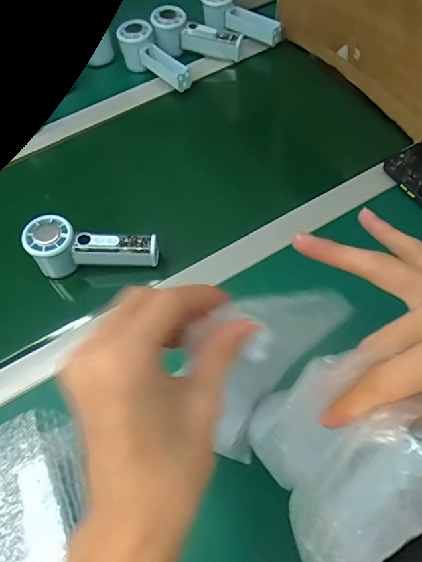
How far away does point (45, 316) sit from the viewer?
846mm

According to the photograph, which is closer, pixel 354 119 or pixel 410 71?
pixel 410 71

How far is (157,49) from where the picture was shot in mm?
708

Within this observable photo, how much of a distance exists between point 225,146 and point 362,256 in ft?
1.759

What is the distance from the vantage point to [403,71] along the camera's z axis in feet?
1.912

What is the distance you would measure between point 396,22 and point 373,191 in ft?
0.675

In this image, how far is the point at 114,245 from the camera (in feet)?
1.738

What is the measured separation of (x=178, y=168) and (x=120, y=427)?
63.0 centimetres

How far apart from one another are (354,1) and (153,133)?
1.129ft

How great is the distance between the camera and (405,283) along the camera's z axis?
237mm

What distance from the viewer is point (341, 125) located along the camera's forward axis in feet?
2.358

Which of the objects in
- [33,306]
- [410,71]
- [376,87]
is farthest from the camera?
[33,306]

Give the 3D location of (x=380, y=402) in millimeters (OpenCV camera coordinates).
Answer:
(83, 59, 218)

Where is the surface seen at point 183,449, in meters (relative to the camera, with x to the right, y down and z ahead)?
(-0.012, 0.076, 0.201)

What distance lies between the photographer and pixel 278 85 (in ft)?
2.479

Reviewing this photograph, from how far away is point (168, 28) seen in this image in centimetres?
71.0

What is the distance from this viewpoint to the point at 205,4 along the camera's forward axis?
742 millimetres

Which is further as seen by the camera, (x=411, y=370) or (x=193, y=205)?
(x=193, y=205)

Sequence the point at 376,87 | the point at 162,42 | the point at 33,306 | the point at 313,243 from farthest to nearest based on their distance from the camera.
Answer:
1. the point at 33,306
2. the point at 162,42
3. the point at 376,87
4. the point at 313,243

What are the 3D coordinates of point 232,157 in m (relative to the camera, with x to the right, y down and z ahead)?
(0.035, -0.205, 0.738)

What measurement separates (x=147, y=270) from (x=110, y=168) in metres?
0.291

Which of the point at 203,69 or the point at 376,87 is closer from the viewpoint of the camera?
the point at 376,87

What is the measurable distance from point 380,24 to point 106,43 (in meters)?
0.434
